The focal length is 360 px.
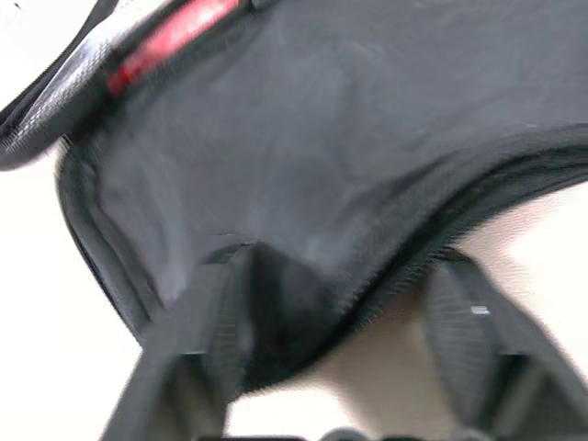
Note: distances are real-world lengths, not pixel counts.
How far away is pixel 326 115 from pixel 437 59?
0.126 feet

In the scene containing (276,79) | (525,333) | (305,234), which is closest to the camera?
(525,333)

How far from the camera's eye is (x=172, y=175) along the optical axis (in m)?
0.12

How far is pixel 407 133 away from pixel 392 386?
0.07m

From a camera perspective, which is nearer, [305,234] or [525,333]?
[525,333]

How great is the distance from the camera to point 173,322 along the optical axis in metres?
0.07

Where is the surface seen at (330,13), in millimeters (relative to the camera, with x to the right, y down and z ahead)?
(16, -78, 133)

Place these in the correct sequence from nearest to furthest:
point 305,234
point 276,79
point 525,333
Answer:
point 525,333 < point 305,234 < point 276,79

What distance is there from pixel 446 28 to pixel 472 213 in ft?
0.23

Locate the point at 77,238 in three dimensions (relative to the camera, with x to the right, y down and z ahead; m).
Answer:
(-0.077, 0.007, 0.129)

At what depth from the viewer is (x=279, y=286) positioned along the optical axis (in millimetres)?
92

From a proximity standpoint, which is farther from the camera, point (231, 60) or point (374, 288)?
point (231, 60)

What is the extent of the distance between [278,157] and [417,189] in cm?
4.5

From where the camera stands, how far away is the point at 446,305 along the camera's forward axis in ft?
0.24

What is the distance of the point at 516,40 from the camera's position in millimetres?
103

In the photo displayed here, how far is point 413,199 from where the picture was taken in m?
0.09

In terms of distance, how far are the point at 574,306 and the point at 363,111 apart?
76 millimetres

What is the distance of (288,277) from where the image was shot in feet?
0.30

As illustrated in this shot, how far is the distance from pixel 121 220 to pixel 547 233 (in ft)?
0.43

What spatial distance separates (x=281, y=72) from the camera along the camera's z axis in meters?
0.13

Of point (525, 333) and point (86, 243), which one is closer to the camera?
point (525, 333)

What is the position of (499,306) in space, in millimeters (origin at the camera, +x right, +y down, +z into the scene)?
(40, 16, 68)

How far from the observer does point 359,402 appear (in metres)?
0.09
